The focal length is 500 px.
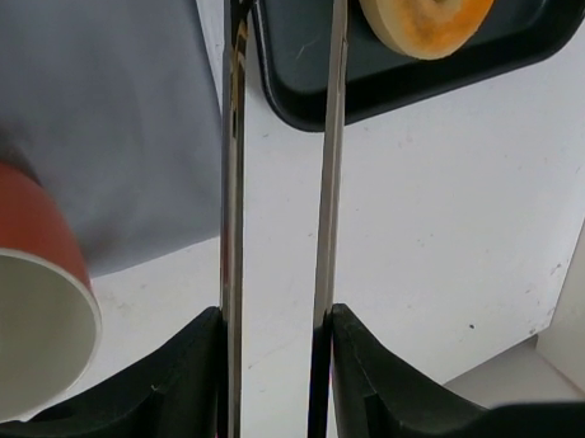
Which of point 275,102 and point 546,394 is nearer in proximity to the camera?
point 275,102

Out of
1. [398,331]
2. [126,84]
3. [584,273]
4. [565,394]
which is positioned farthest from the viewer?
[565,394]

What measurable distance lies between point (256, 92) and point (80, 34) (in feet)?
0.306

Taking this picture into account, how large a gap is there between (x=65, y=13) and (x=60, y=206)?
0.094 meters

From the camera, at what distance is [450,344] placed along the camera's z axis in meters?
0.530

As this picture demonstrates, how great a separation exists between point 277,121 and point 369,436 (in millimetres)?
250

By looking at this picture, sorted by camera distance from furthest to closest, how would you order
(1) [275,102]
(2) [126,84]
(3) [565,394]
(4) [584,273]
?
(3) [565,394] > (4) [584,273] > (1) [275,102] > (2) [126,84]

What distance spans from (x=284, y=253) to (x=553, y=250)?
1.099 ft

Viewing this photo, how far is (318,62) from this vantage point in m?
0.294

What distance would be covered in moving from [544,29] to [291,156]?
19.9 cm

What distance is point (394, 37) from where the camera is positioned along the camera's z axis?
0.272 m

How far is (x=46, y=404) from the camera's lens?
19.5cm

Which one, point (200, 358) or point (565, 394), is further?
point (565, 394)

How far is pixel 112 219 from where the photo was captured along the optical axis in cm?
27.6

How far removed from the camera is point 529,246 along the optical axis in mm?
504

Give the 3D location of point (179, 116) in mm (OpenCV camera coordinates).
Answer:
(-59, -54, 267)

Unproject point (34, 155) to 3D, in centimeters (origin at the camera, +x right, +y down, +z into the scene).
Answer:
(-12.5, -3.1, 24.5)

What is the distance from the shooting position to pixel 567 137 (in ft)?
1.448

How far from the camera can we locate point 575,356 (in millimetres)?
595

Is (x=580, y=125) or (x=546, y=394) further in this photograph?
(x=546, y=394)

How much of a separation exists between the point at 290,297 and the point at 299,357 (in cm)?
7.0

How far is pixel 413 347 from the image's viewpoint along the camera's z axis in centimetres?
49.8

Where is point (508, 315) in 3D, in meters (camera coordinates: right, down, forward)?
(0.242, 0.109, 0.556)
